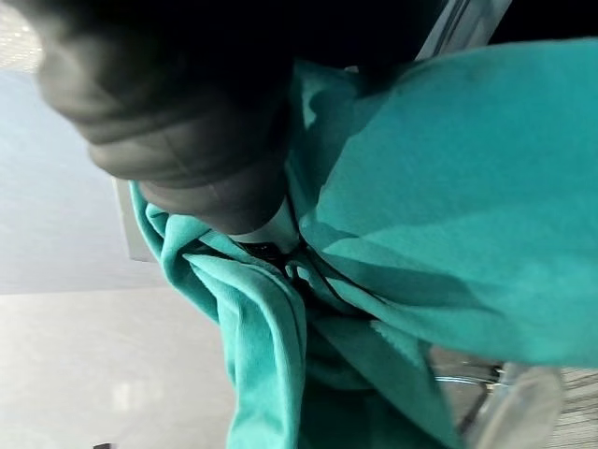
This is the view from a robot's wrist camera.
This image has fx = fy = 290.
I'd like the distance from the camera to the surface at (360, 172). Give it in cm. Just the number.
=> 8.5
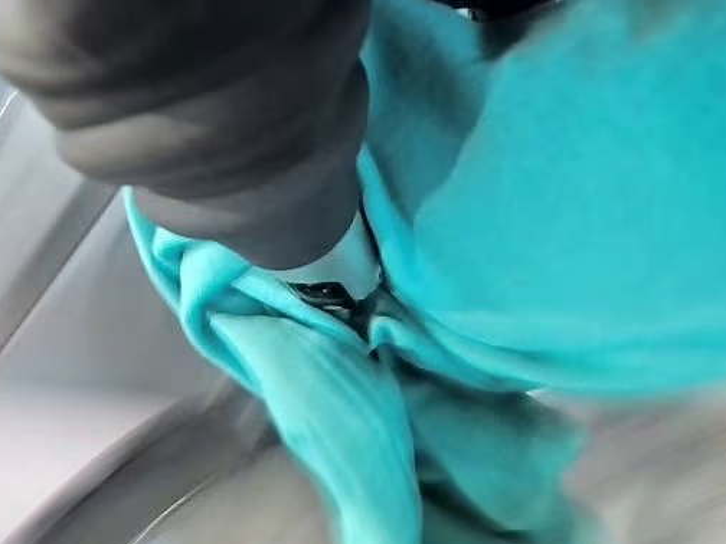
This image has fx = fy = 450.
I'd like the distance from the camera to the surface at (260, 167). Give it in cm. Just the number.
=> 6.5
